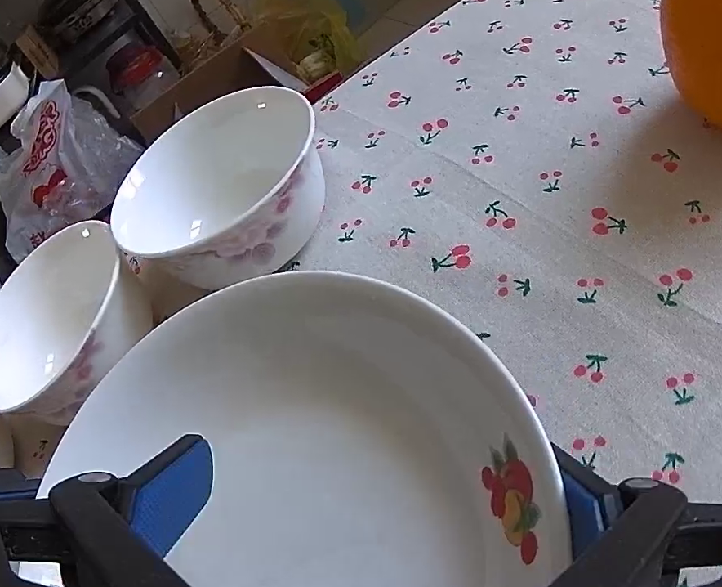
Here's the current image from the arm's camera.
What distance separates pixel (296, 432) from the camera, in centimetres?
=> about 16.4 cm
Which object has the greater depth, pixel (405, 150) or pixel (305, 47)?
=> pixel (305, 47)
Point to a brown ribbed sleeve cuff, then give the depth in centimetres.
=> not in the image
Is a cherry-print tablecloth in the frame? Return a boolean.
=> true
